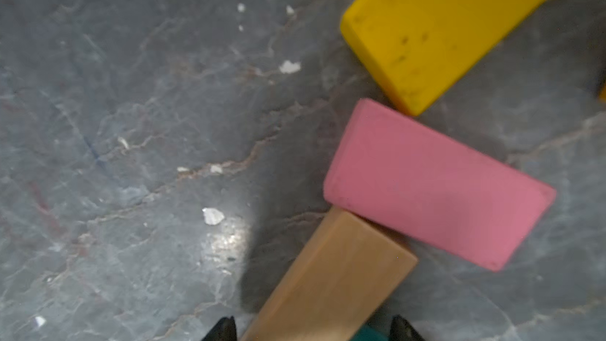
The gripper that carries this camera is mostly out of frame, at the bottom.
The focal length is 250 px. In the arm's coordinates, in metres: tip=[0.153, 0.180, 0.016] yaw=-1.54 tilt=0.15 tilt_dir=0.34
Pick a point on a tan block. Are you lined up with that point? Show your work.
Tan block: pixel (320, 295)
Where the gripper would land: (319, 328)
Offset right in the image ≈ 0.001 m
Offset up in the image ≈ 0.020 m
Image right, in the arm's axes = (cos(yaw), sin(yaw)) = (cos(-1.54), sin(-1.54)) = (0.031, -1.000)
Image up, in the arm's axes = (-sin(yaw), cos(yaw)) = (1.000, 0.031)
Move = offset right * image right + offset up * image up = 0.001 * (0.031, -1.000) + 0.020 * (1.000, 0.031) = (0.020, 0.000) m
Goal = tip + move = (0.153, 0.180) + (0.020, 0.000) = (0.173, 0.180) m
Length of the move = sqrt(0.020^2 + 0.000^2) = 0.02000 m
Lined up (within 0.02 m)? 0.02000 >= 0.02, so no
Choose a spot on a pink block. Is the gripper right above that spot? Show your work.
Pink block: pixel (437, 185)
Where the gripper would land: (319, 328)
Offset right in the image ≈ 0.034 m
Offset up in the image ≈ 0.056 m
Image right, in the arm's axes = (cos(yaw), sin(yaw)) = (cos(-1.54), sin(-1.54)) = (0.031, -1.000)
Image up, in the arm's axes = (-sin(yaw), cos(yaw)) = (1.000, 0.031)
Move = offset right * image right + offset up * image up = 0.034 * (0.031, -1.000) + 0.056 * (1.000, 0.031) = (0.057, -0.032) m
Goal = tip + move = (0.153, 0.180) + (0.057, -0.032) = (0.210, 0.148) m
Length of the move = sqrt(0.057^2 + (-0.032)^2) = 0.065 m
Lined up (within 0.02 m)? 0.065 >= 0.02, so no
